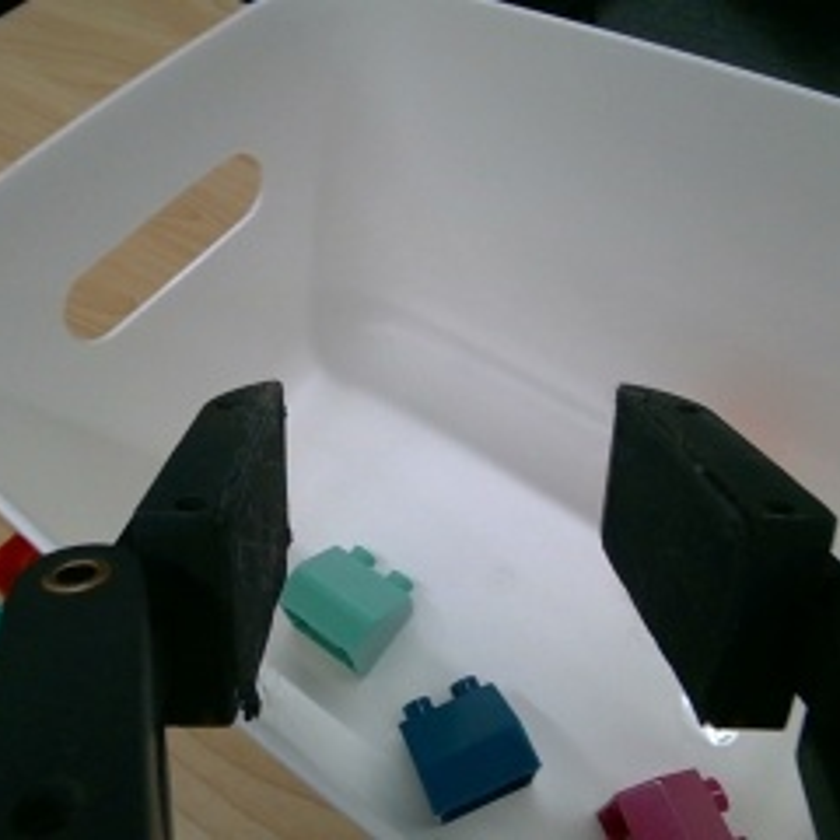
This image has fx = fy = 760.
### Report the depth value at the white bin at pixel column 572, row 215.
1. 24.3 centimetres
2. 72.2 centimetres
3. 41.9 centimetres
1

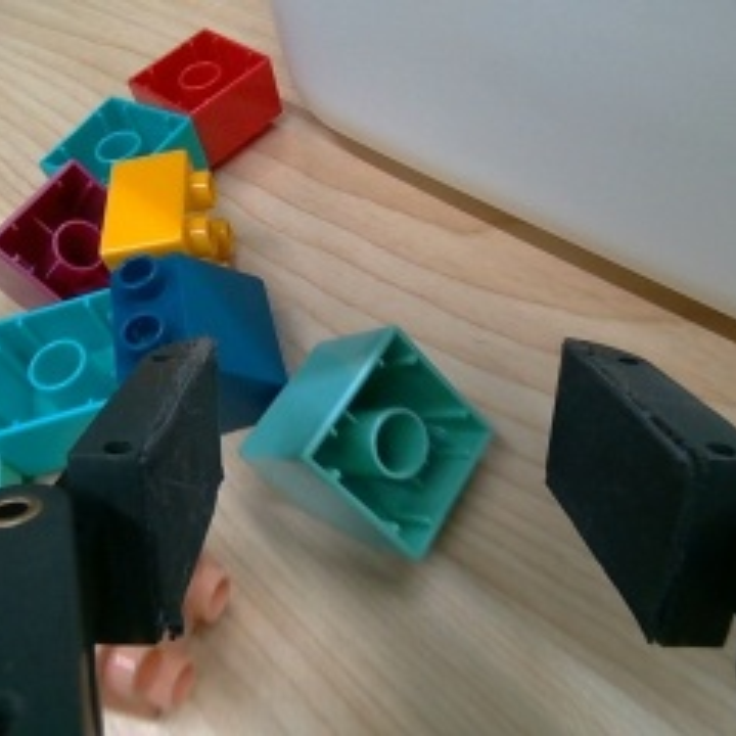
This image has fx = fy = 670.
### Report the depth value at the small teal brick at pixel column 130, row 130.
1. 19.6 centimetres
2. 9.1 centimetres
1

